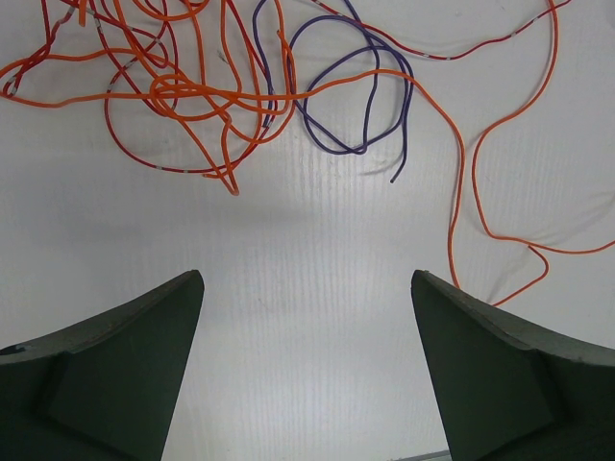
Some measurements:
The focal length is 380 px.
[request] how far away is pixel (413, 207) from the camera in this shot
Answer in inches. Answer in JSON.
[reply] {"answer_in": 9.1}
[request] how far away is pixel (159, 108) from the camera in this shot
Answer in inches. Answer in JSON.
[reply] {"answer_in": 7.2}
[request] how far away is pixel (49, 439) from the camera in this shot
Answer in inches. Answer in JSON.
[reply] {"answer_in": 2.6}
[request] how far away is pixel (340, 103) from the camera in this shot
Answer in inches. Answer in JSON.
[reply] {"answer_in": 8.1}
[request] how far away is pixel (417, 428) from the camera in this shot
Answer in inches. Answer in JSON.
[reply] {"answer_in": 10.9}
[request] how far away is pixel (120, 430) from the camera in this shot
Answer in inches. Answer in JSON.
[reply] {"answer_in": 3.4}
